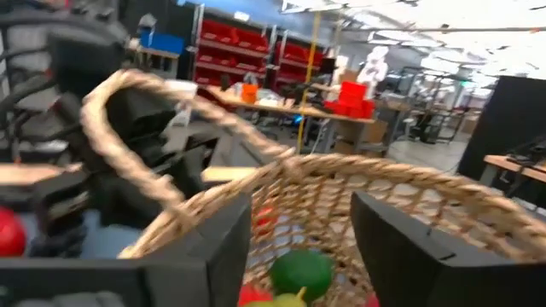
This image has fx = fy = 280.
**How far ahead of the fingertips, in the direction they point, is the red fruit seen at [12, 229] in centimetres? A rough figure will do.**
About 16 cm along the axis.

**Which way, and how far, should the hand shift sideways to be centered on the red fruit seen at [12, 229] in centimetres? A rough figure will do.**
Close to 30 cm to the left.

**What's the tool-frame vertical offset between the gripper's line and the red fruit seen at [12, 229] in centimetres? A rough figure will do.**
Looks like 13 cm down.

